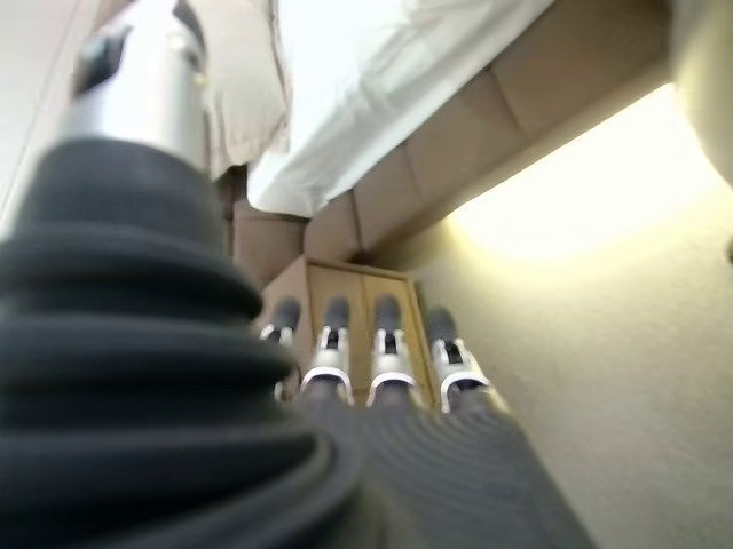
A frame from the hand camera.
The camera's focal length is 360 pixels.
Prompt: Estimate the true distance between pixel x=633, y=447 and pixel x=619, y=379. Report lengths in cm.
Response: 9.3

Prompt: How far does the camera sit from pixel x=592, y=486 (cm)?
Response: 55.3

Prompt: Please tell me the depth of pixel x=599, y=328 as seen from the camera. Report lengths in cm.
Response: 57.8

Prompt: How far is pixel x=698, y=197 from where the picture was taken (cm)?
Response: 50.9

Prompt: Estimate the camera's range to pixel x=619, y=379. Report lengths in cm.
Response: 54.9

